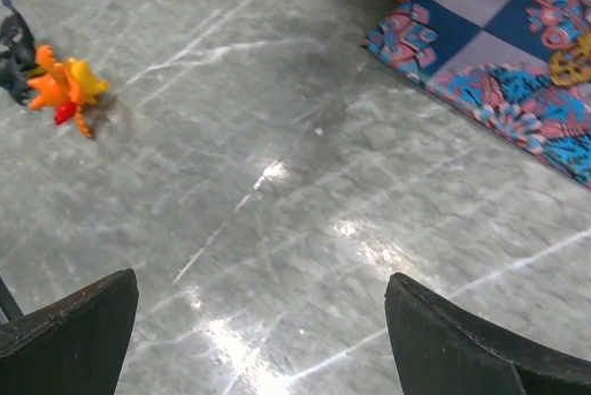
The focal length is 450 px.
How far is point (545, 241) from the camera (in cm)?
24.5
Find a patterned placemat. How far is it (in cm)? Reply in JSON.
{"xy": [475, 38], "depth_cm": 29.1}
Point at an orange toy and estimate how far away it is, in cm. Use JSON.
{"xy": [69, 85], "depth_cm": 36.6}
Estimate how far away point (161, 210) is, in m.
0.341
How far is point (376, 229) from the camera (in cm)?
28.0
